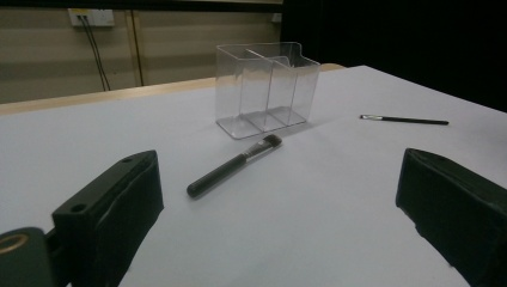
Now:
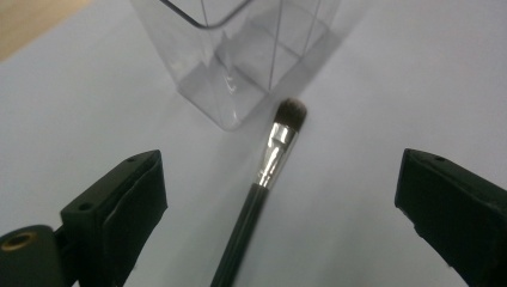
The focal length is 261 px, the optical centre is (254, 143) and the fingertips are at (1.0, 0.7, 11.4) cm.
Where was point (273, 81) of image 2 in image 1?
[266, 127]
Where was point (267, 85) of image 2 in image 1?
[262, 128]
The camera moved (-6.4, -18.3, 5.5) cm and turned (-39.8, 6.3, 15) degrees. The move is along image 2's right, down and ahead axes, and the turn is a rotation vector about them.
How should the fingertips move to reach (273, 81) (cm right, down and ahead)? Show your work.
Match in image 1: (266, 127)
Lens distortion: small
Without the rotation = (266, 127) rotated by (39.8, -6.3, -15) degrees = (198, -100)
Shift in y = -100 − 81 = -181 px
Pixels from centre = -100 − 143 = -243 px
Depth = (focal length × move down − pixels from centre × move ahead) / shift = (261 × (-18.3) − (-243) × 5.5) / (-181) = (-4776.3 − (-1336.5)) / (-181) = -3439.8 / (-181) = 19.0 cm
Right of the camera = (x − centre x) × depth / focal length = (273 − 254) × 19.0 / 261 = 1.4 cm
Down from the camera = (y − centre y) × depth / focal length = (81 − 143) × 19.0 / 261 = -4.5 cm
From the fingertips = (right, down, depth) − fingertips = (1.4, -4.5, 19.0) − (1.0, 0.7, 11.4) = (0.4, -5.2, 7.6) cm
Would the fingertips close on that exact spot? no
